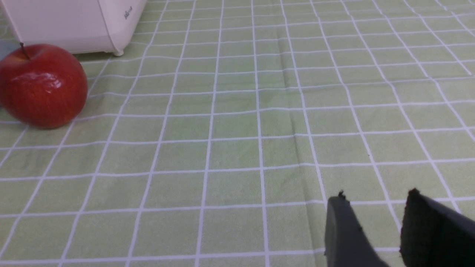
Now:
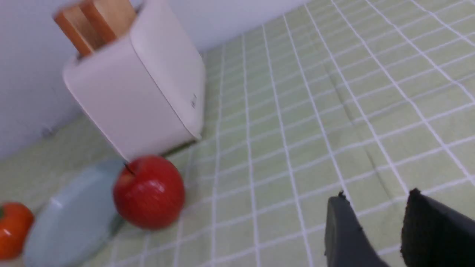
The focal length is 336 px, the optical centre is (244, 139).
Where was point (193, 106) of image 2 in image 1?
[126, 17]
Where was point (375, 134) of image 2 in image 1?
[304, 104]
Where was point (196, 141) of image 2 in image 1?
[116, 56]
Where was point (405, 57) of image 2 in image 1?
[352, 48]
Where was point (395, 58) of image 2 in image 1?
[342, 46]
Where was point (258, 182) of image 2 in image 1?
[174, 115]
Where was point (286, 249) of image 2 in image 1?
[182, 184]
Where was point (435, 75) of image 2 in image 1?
[373, 72]
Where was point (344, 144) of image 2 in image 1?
[272, 104]
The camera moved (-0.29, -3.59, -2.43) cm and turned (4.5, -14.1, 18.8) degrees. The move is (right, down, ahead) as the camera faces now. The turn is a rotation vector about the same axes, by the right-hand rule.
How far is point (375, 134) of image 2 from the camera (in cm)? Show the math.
Match in image 1: (304, 104)
Lens distortion: small
Corrected for the turn = (304, 104) rotated by (-4.5, 14.1, -18.8) degrees = (381, 96)
Shift in y = 96 − 134 = -38 px
Pixels from centre = 96 − 139 = -43 px
Depth = (focal length × move down − pixels from centre × move ahead) ÷ shift = (336 × (-3.59) − (-43) × (-2.43)) ÷ (-38) = (-1206.24 − 104.49) ÷ (-38) = -1310.73 ÷ (-38) = 34.5 cm
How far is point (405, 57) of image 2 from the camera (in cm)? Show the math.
Match in image 1: (352, 48)
Lens distortion: small
Corrected for the turn = (352, 48) rotated by (-4.5, 14.1, -18.8) degrees = (412, 21)
Shift in y = 21 − 57 = -36 px
Pixels from centre = 21 − 139 = -118 px
Depth = (focal length × move down − pixels from centre × move ahead) ÷ shift = (336 × (-3.59) − (-118) × (-2.43)) ÷ (-36) = (-1206.24 − 286.74) ÷ (-36) = -1492.98 ÷ (-36) = 41.5 cm
